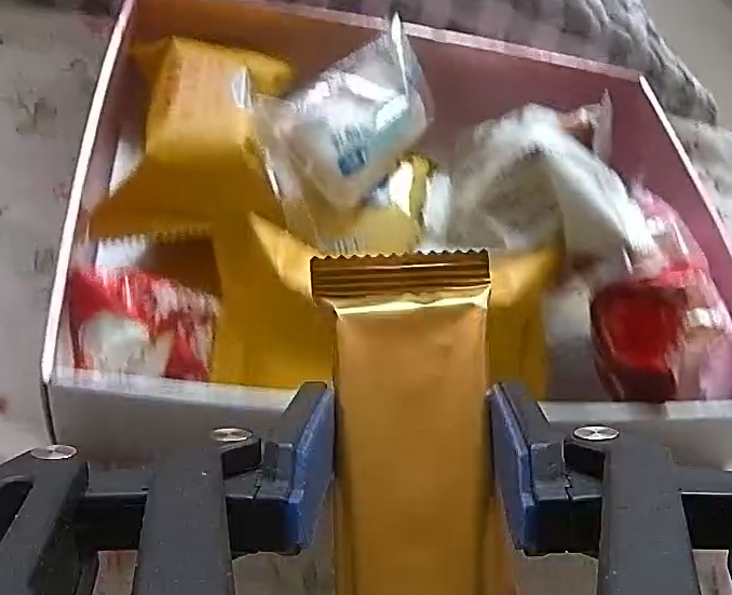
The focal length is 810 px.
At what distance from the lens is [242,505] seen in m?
0.099

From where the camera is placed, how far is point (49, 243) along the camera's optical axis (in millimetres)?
275

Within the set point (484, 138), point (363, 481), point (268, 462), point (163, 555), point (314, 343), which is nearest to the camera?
point (163, 555)

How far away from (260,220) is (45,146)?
4.68 inches

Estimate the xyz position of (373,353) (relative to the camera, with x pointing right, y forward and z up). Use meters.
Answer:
(0.001, 0.149, -0.010)

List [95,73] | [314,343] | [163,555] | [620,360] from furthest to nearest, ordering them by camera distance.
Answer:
[95,73] > [620,360] > [314,343] > [163,555]

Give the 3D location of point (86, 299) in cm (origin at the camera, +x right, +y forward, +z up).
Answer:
(-8.0, 22.2, -0.2)

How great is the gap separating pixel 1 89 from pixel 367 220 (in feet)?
0.559

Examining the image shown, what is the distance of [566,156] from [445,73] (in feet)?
0.367

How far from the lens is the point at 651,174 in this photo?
1.177 ft

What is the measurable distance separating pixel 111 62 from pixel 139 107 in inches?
1.57

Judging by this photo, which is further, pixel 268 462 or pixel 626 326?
pixel 626 326

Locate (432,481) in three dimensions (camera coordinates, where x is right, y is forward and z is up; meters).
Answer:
(0.012, 0.142, -0.033)

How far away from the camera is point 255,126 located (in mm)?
276

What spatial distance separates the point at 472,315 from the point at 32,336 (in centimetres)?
16.4

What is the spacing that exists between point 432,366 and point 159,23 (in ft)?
0.779

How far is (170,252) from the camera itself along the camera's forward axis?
0.255 m

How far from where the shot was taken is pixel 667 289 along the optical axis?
0.866ft

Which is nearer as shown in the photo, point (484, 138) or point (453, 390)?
point (453, 390)

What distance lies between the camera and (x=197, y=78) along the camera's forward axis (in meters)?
0.285

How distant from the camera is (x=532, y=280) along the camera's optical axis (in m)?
0.246

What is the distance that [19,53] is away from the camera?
32.9cm

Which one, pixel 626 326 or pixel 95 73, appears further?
pixel 95 73
